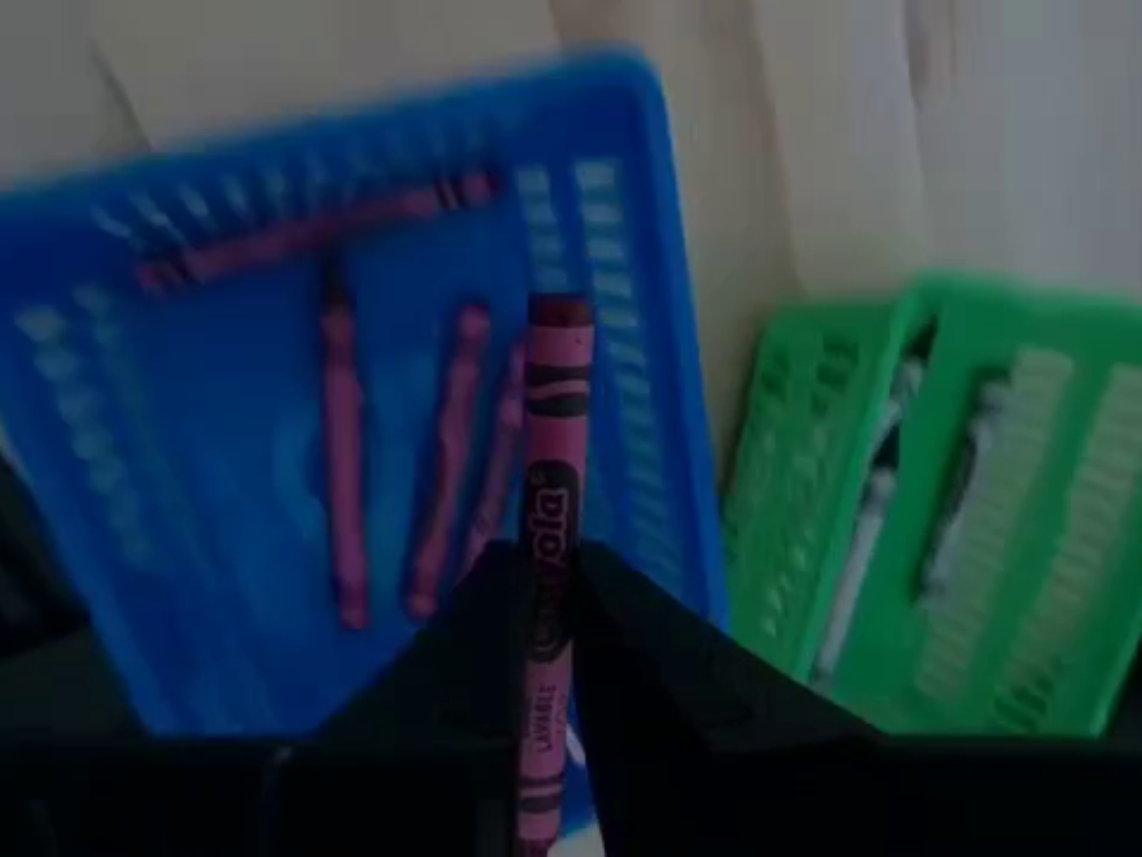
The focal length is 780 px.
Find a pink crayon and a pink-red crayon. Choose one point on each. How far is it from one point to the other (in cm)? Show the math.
Pink crayon: pixel (341, 382), depth ~ 17.4 cm
Pink-red crayon: pixel (289, 239), depth ~ 16.4 cm
Gap in the image plane ~ 3.1 cm
Depth gap = 17.4 - 16.4 = 1.0 cm
Straight-line distance = sqrt(gap in the image plane**2 + depth gap**2) = sqrt(3.1**2 + 1.0**2) = 3.3 cm
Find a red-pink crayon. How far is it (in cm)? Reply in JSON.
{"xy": [557, 372], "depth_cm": 9.8}
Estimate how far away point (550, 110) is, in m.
0.13
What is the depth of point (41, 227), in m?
0.11
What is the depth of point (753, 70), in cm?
18.5
